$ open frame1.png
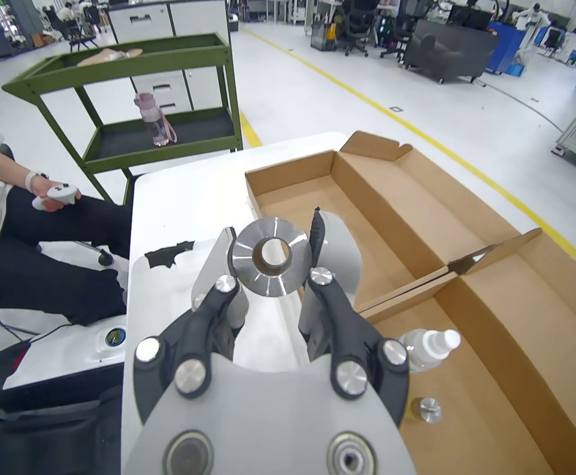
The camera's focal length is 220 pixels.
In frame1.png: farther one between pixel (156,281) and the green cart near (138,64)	The green cart near (138,64).
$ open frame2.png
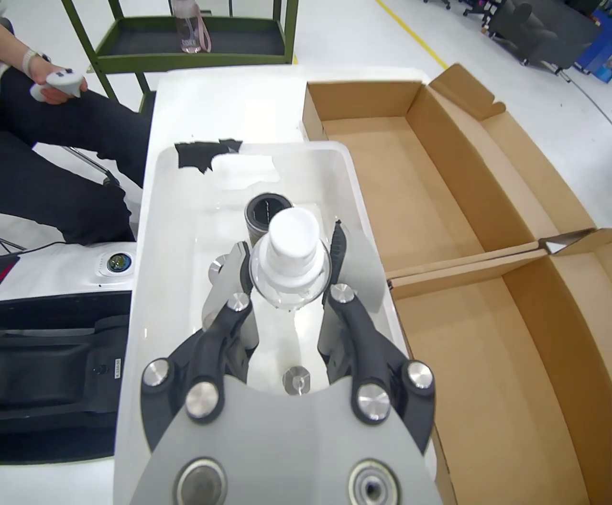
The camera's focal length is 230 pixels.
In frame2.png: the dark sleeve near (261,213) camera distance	24.8 cm.
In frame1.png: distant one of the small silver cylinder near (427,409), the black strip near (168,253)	The black strip.
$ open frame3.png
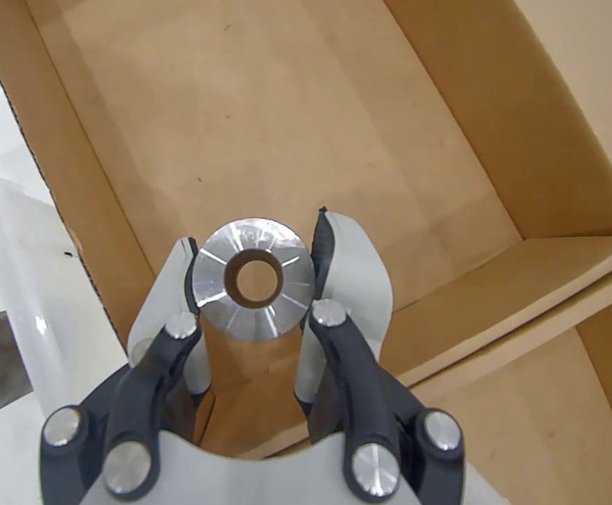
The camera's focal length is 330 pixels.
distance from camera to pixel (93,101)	18.3 cm.
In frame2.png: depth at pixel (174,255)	25.7 cm.
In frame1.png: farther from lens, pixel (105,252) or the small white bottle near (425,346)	Pixel (105,252).
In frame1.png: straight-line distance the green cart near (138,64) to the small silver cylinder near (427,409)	101.3 cm.
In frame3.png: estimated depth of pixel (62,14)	18.1 cm.
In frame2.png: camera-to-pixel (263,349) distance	24.0 cm.
